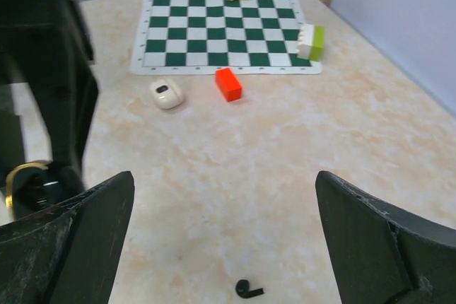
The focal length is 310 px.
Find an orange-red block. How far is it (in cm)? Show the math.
Location: (229, 83)
Edges: (219, 68), (237, 99)
Size in the image = √((237 - 219)² + (99 - 68)²) = 36 px
Physical size ≈ 5.9 cm
Distance = focal length × physical size / size in the image = 310 × 5.9 / 36 = 50.8 cm
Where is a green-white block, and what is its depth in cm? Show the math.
Location: (310, 42)
Edges: (308, 59), (314, 24)
Size in the image = √((314 - 308)² + (59 - 24)²) = 36 px
Physical size ≈ 6.8 cm
Distance = focal length × physical size / size in the image = 310 × 6.8 / 36 = 58.6 cm
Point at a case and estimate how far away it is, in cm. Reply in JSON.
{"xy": [29, 184], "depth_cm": 15.6}
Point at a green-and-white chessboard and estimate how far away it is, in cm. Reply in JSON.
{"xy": [217, 28], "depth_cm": 59.7}
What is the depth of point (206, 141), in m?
0.44
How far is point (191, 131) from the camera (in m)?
0.45
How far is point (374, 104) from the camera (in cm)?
50.6
